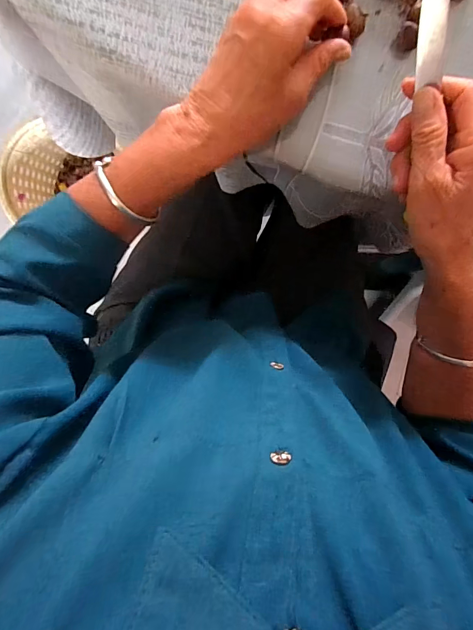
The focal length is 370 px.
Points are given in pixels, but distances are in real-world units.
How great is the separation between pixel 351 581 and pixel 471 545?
11.0 centimetres

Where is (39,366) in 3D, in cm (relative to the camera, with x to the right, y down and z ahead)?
(-13.4, 3.4, 27.4)

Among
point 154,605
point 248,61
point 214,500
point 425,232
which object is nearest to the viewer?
point 154,605

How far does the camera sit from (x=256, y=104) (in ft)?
0.79

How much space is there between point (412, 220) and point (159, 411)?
22.9cm

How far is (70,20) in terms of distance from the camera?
285 millimetres

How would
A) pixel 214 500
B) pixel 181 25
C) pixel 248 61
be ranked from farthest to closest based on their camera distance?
pixel 181 25
pixel 248 61
pixel 214 500

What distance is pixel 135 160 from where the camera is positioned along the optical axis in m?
0.27

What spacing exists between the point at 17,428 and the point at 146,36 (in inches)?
11.64

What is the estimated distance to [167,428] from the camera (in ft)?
0.83

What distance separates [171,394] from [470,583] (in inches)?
8.47

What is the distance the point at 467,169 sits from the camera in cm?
22.6

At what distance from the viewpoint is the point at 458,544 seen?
234mm

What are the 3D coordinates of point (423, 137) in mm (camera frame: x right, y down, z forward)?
(129, -121, 233)

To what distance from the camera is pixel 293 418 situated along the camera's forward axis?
0.897ft

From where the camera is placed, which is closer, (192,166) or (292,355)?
(192,166)

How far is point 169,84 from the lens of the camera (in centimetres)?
29.2

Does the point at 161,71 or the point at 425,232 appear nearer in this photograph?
the point at 425,232

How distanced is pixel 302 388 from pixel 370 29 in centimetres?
30.1

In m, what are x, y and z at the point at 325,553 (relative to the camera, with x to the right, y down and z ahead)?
(0.047, 0.120, 0.194)

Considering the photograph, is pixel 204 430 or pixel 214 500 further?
pixel 204 430

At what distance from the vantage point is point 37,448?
0.23 m

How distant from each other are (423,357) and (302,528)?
210mm
